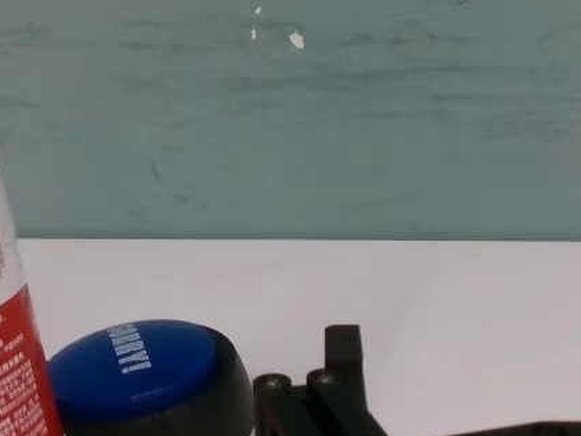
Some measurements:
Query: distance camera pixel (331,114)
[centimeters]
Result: Approx. 49.1 cm.
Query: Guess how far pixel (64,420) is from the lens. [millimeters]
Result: Approx. 290 mm.
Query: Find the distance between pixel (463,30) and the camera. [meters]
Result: Approx. 0.452 m.
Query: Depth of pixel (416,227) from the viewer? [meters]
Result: Approx. 0.501 m.
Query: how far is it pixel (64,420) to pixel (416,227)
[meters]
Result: Approx. 0.268 m.
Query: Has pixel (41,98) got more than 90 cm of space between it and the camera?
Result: No.
